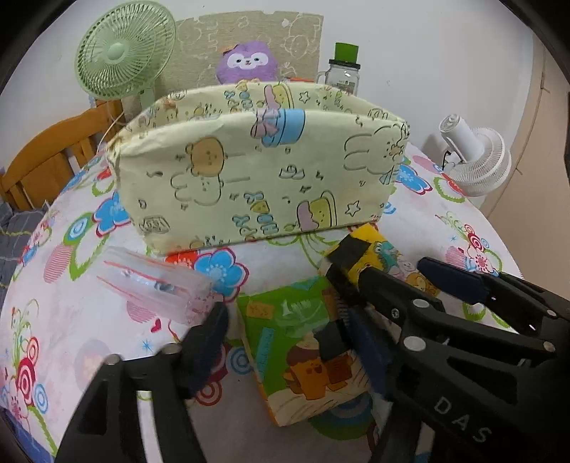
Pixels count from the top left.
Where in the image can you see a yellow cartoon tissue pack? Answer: x=377, y=256
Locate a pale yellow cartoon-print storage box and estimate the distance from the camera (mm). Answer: x=256, y=178, 122 millimetres
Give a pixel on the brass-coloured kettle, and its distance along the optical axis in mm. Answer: not in frame
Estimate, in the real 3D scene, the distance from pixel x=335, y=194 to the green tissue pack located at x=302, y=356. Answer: 107 millimetres
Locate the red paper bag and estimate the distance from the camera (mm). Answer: can't see any red paper bag
